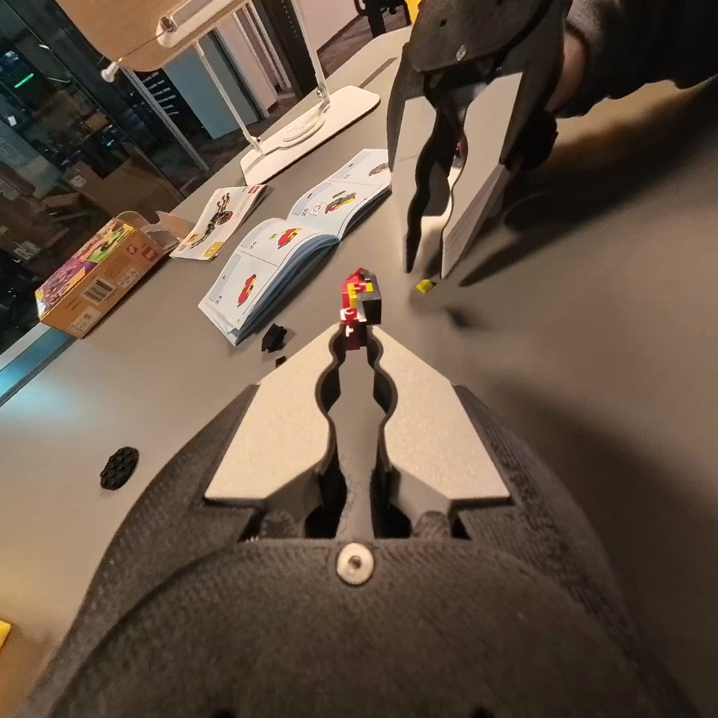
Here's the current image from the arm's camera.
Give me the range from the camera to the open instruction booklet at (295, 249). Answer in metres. 0.257 m
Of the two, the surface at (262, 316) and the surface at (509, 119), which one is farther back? the surface at (262, 316)
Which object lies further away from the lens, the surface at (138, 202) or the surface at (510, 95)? the surface at (138, 202)
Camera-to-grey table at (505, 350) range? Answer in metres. 0.165 m
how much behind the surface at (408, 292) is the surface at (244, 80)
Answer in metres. 3.044 m
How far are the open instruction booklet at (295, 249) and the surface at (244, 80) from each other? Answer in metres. 4.349 m
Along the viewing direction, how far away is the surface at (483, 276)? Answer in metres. 0.196 m
